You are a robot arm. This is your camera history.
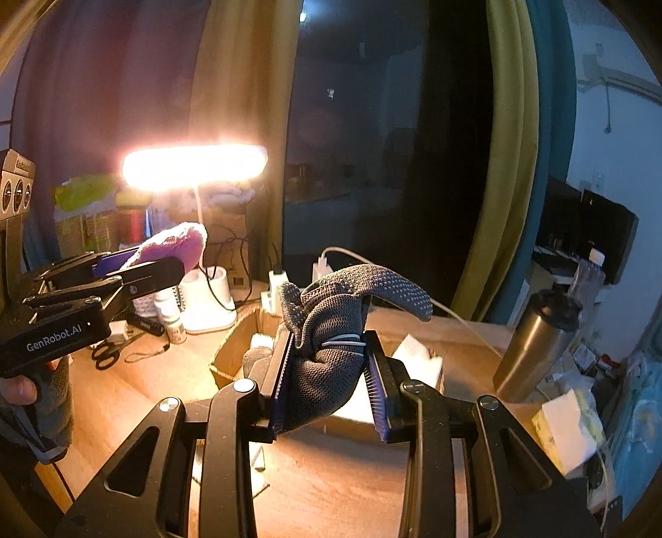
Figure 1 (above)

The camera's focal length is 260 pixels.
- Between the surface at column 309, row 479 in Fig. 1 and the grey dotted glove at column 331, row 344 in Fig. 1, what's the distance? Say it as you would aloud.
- Twenty-two centimetres.
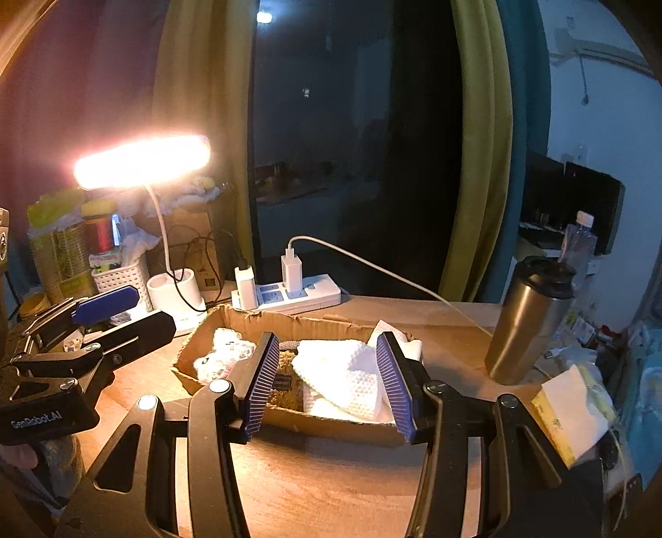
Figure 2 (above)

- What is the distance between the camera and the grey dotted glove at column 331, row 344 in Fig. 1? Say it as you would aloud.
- Eleven centimetres.
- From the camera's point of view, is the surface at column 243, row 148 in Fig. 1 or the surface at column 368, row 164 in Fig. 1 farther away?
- The surface at column 368, row 164 in Fig. 1.
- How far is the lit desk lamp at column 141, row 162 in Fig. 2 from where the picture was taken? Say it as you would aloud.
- Nineteen centimetres.
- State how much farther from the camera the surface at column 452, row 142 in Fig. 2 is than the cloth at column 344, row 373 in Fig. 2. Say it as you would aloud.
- Forty-nine centimetres.
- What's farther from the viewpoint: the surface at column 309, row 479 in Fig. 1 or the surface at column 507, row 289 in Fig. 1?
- The surface at column 507, row 289 in Fig. 1.
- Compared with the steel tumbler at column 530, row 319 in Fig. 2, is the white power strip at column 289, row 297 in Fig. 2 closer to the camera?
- No.
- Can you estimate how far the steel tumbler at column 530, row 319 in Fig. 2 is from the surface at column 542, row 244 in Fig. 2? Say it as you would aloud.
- Eighty-nine centimetres.
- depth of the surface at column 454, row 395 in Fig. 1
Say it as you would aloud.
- Thirty-one centimetres.
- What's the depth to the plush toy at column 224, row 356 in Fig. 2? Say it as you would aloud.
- Twenty-five centimetres.
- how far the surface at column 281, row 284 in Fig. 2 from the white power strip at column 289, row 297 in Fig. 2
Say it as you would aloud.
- Five centimetres.
